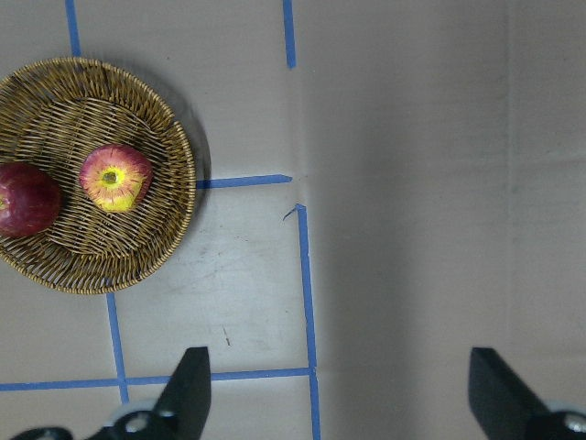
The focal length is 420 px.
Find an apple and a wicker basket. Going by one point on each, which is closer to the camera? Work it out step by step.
Apple: at (116, 171), depth: about 42.9 cm
Wicker basket: at (66, 107), depth: about 47.7 cm
Comparison: 42.9 < 47.7
Closer: apple
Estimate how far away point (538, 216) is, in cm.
49.0
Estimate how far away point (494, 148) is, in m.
0.481
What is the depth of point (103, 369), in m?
0.528
